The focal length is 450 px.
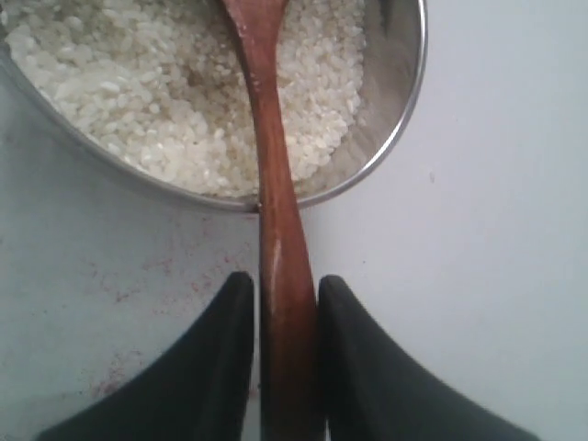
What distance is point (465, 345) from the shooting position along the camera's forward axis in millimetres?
258

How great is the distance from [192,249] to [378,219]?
101mm

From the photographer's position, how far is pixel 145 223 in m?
0.171

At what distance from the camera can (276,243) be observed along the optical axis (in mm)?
103

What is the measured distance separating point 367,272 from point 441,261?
0.055 m

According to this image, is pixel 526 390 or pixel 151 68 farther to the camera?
pixel 526 390

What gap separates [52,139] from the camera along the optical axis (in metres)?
0.158

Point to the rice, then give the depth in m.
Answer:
(139,83), 0.135 m

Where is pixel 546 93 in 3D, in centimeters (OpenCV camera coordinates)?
(18.7, -7.8, 33.7)

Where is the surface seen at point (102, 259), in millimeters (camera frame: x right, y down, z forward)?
(-68, 21, 162)

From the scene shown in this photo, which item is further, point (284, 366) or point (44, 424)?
point (44, 424)

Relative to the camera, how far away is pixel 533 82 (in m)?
0.330

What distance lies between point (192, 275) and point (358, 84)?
0.321 feet

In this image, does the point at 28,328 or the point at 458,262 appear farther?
the point at 458,262

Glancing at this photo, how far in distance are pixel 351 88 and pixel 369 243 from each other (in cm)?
8.9

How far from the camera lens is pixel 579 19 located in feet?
1.243

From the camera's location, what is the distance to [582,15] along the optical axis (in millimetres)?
384

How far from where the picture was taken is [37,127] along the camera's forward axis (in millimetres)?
156
